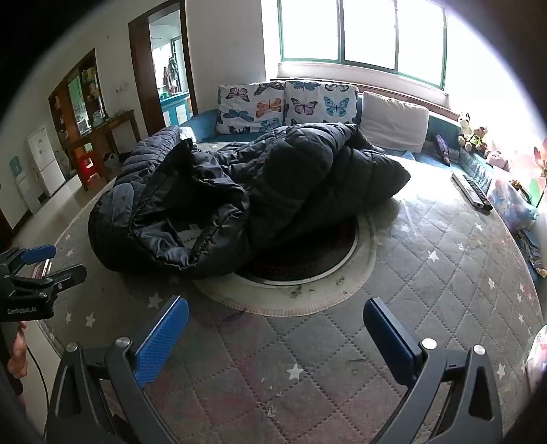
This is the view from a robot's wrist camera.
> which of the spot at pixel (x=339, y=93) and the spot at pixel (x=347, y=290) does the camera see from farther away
The spot at pixel (x=339, y=93) is the farther one.
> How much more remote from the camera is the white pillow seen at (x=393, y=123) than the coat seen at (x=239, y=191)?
It's 92.7 cm farther away.
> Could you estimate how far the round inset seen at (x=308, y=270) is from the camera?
Its depth is about 25.9 cm.
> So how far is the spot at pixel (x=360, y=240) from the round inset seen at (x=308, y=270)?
It comes to 9.2 cm.
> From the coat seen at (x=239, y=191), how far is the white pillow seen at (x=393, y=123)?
Around 146.0 cm.
